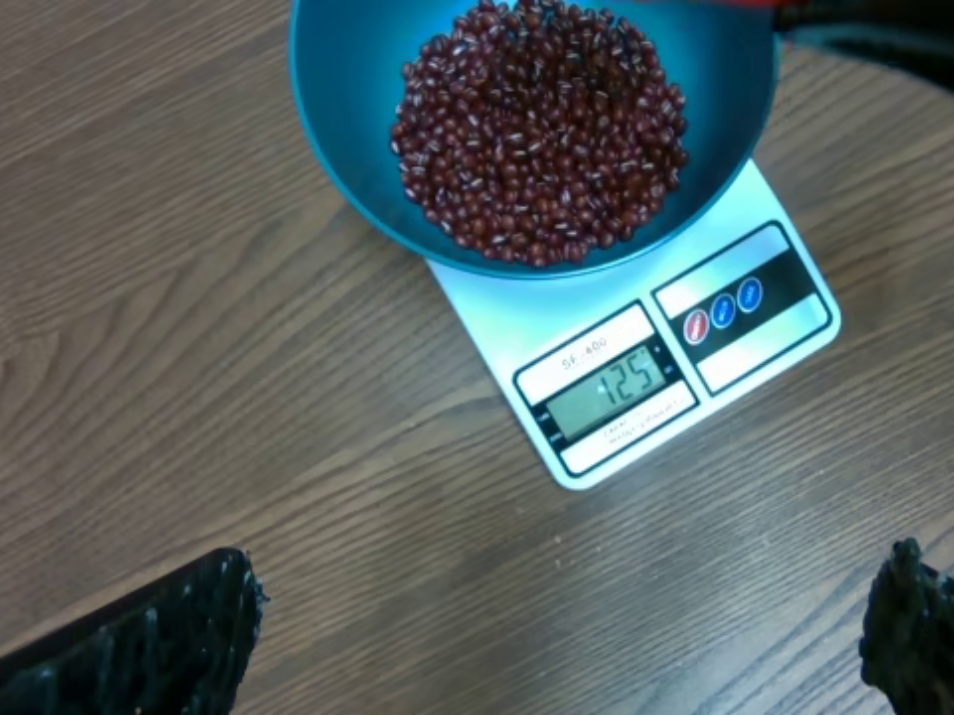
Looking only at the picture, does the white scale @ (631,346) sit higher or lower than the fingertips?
higher
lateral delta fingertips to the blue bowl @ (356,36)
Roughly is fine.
8cm to the left
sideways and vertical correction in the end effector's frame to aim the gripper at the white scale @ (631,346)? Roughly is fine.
3cm to the right, 5cm down
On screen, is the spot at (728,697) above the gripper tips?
no
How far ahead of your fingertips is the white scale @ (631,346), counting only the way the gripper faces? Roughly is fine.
19cm
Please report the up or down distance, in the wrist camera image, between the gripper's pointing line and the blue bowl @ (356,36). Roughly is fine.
8cm up
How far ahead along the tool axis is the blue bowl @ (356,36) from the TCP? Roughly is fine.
21cm
